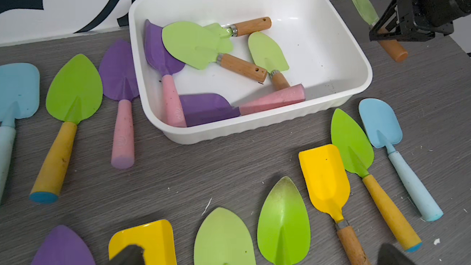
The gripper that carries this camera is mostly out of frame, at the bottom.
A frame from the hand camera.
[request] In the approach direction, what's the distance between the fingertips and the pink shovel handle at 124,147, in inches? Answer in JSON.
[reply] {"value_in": 7.8}
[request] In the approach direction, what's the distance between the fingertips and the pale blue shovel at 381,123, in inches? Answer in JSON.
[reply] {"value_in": 12.7}
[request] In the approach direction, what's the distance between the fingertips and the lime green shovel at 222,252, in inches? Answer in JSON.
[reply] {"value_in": 5.3}
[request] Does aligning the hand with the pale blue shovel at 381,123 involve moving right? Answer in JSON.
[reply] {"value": true}
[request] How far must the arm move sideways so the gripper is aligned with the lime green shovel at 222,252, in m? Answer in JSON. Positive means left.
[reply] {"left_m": 0.040}
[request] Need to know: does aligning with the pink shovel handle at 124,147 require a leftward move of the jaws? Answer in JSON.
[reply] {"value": true}
